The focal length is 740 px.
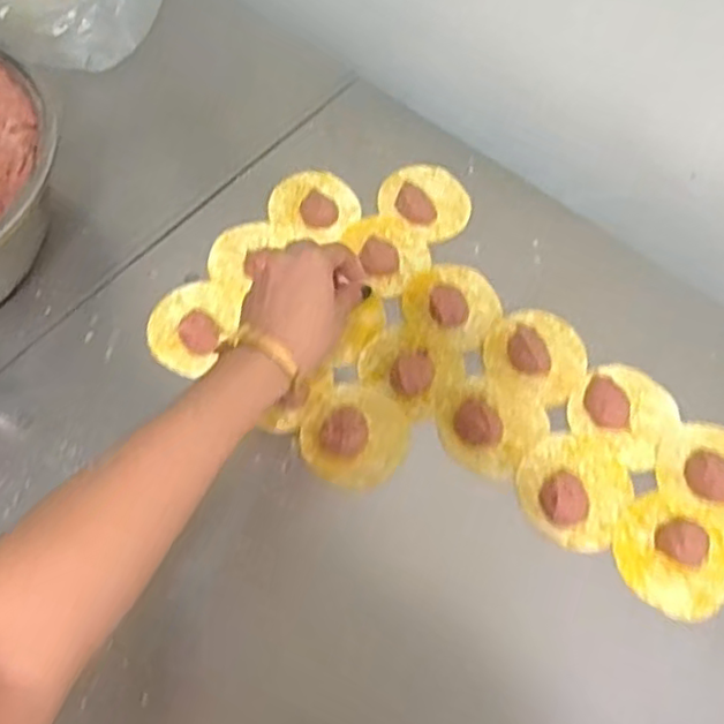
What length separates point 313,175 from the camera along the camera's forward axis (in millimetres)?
683

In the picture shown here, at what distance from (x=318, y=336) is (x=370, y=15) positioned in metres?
0.452

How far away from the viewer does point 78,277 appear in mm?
630

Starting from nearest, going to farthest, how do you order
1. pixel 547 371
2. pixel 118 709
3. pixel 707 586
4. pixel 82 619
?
pixel 82 619, pixel 118 709, pixel 707 586, pixel 547 371

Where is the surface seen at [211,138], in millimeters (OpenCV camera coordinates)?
(-156, -231, 748)

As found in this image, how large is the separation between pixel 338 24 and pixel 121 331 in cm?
40.9

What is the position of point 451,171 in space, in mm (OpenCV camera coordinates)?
(84, -180, 697)

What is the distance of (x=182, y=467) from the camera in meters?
0.366

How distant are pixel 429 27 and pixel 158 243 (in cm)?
34.7

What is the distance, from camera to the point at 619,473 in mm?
584

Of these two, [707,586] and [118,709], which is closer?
[118,709]

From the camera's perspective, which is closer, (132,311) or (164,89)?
(132,311)

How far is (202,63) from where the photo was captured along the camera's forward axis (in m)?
0.762

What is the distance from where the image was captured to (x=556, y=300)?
0.669 metres

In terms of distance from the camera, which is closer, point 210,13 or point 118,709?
point 118,709

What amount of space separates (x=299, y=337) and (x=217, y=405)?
0.084m

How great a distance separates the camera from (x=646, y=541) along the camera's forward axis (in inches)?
22.20

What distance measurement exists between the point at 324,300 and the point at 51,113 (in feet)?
0.947

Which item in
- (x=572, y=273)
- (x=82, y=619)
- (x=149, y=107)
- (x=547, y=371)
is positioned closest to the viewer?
(x=82, y=619)

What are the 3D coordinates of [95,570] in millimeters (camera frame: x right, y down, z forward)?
(-116, 90, 323)

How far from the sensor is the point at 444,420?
0.592 metres

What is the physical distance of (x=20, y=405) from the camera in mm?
579

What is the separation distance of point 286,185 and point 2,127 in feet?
0.803
